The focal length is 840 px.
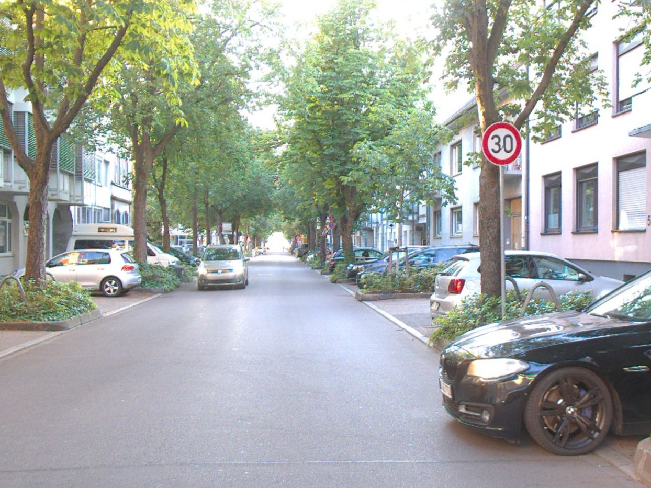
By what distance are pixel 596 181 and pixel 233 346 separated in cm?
1489

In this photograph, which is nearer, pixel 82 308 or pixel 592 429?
pixel 592 429

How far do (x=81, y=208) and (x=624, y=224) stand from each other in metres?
33.2

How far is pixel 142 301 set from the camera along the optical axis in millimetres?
26587

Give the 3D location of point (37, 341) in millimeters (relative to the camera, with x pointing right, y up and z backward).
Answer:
(-4996, -1614, -15135)

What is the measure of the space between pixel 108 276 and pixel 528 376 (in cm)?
2337

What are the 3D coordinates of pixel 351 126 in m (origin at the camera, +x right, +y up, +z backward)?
(1.20, 5.17, -38.88)

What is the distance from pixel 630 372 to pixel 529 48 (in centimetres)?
884

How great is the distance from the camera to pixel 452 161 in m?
45.4

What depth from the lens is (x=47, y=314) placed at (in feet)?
55.9

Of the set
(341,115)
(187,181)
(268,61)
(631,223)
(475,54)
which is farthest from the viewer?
(187,181)

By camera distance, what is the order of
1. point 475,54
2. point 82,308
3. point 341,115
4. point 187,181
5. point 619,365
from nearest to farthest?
1. point 619,365
2. point 475,54
3. point 82,308
4. point 341,115
5. point 187,181

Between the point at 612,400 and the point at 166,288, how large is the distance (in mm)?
25779

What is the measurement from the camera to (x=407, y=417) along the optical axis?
304 inches

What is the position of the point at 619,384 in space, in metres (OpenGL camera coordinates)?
(2.25, -1.02, -6.31)

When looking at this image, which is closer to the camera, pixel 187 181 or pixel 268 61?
pixel 268 61

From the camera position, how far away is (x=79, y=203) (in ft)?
140

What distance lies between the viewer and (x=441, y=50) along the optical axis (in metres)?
13.7

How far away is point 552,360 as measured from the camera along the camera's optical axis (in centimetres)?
636

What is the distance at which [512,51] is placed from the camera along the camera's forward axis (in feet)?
46.6

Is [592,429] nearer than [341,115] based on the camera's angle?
Yes

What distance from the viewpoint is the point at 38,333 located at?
53.1 ft

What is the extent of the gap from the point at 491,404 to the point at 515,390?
0.79 ft
